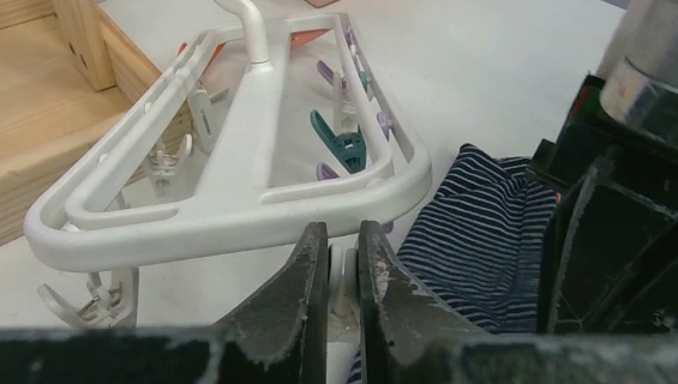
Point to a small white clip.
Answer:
(342,267)

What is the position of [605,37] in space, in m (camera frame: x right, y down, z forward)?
(0.305, -0.177, 0.575)

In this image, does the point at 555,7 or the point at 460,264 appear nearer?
the point at 460,264

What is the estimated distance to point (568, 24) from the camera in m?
0.582

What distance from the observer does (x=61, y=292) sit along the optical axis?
0.317 meters

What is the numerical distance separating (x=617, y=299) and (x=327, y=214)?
9.0 cm

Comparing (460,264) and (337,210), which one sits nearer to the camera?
(337,210)

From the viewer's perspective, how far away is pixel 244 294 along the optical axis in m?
0.330

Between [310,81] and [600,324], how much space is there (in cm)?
35.5

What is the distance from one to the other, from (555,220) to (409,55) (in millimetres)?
343

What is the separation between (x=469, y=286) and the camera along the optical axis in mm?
331

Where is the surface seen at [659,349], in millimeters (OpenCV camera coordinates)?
(21, 10, 34)

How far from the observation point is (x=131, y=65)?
0.370 meters

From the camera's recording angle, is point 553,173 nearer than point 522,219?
Yes

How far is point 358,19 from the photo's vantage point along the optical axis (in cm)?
53.9

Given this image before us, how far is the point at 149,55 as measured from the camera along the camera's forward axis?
1.530 feet

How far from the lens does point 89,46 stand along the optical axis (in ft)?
1.259

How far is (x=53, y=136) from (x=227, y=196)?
28.4cm
